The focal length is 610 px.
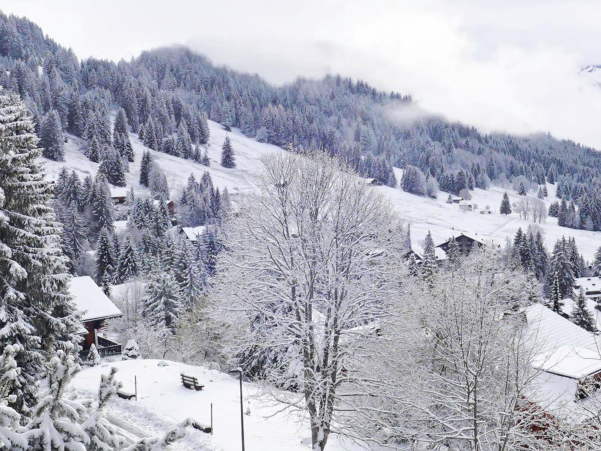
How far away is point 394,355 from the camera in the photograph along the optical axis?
27404 mm

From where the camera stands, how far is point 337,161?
85.2ft

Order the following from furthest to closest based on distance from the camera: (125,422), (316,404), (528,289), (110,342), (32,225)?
1. (110,342)
2. (528,289)
3. (125,422)
4. (316,404)
5. (32,225)

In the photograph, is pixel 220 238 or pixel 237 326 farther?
pixel 220 238

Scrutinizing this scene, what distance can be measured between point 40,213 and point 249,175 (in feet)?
32.4

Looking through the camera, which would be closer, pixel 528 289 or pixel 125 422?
pixel 125 422

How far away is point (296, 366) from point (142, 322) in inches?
1658

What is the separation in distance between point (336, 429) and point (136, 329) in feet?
130

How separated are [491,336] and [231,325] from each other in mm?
10916

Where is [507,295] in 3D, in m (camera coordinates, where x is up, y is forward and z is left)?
(-3.19, 27.39, -9.51)

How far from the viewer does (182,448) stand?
2553cm

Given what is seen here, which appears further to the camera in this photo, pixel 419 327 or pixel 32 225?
pixel 419 327

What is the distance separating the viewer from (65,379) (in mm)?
6857

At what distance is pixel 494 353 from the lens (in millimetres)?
20166

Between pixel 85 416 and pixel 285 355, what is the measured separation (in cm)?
1850

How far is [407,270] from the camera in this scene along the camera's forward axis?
93.2ft

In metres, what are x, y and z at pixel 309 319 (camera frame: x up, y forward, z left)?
(-3.78, 24.79, -0.42)

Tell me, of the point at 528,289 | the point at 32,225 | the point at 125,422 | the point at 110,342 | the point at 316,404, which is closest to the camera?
the point at 32,225

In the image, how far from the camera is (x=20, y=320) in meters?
18.6

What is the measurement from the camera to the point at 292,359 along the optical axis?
25331 mm

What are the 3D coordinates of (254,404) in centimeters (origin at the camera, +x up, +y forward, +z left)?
(-904, 3127, 227)

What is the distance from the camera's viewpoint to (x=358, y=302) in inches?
965

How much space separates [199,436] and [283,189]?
11165 mm
